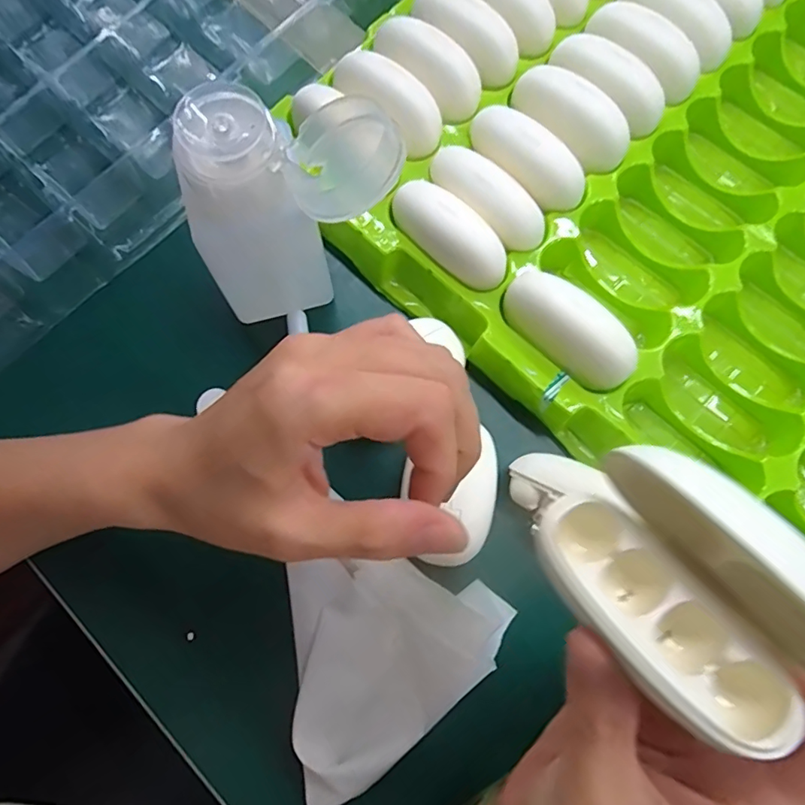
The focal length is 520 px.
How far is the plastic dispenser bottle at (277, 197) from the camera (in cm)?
22.5
